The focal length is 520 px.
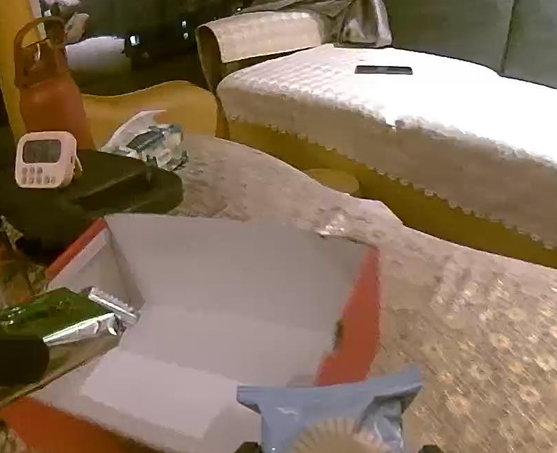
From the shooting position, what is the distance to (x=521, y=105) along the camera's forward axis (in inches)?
47.53

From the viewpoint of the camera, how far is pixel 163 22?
2.141 m

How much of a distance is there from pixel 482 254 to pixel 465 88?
894 mm

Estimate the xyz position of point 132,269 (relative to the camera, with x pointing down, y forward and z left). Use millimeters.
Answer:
(41, 527, 153)

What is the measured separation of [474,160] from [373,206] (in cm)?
48.4

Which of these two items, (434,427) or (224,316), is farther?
(224,316)

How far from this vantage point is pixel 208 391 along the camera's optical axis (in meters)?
0.429

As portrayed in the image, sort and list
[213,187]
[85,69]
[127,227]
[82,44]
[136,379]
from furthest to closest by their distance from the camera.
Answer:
1. [82,44]
2. [85,69]
3. [213,187]
4. [127,227]
5. [136,379]

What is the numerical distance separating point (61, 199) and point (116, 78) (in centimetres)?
179.9

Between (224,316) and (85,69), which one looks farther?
(85,69)

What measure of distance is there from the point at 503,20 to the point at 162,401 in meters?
1.527

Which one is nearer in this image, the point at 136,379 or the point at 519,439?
the point at 519,439

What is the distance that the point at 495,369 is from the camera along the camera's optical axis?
0.412m

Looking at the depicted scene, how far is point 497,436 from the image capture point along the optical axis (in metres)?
0.353

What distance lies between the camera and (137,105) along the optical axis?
1.400 m

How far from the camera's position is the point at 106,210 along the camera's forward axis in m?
0.532

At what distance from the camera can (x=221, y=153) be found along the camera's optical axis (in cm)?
88.4

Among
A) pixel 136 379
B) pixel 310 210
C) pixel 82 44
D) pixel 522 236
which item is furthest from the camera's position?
pixel 82 44

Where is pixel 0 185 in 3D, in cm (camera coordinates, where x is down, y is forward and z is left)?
(-7.1, 62.1, 37.0)

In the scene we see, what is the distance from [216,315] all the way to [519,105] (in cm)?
103.7

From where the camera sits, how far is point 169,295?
0.527 meters

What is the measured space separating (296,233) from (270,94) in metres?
1.082

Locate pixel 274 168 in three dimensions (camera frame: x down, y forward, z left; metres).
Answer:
(-0.091, 0.805, 0.007)
